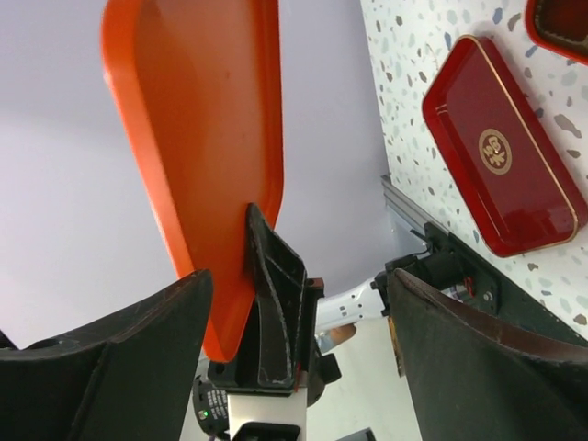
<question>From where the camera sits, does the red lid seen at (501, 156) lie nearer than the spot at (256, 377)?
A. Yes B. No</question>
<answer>B</answer>
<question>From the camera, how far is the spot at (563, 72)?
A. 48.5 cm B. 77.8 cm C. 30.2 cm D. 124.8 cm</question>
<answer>C</answer>
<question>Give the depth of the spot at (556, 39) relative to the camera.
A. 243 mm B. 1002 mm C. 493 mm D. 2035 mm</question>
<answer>A</answer>
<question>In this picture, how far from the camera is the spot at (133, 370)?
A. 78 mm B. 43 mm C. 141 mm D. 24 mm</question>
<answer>A</answer>
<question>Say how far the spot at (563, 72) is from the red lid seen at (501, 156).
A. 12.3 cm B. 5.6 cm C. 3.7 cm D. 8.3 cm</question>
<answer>A</answer>
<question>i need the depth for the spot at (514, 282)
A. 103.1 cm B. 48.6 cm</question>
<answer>B</answer>
